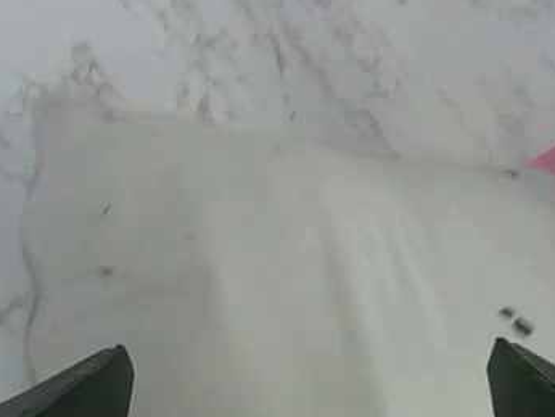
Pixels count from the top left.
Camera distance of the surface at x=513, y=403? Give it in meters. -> ~0.127 m
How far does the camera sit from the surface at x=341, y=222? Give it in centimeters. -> ~27.8 cm
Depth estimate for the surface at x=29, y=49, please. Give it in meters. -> ~0.439 m
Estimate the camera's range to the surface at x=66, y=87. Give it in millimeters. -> ~438 mm
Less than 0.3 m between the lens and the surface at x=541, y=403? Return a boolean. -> true
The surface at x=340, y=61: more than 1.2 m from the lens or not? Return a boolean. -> false
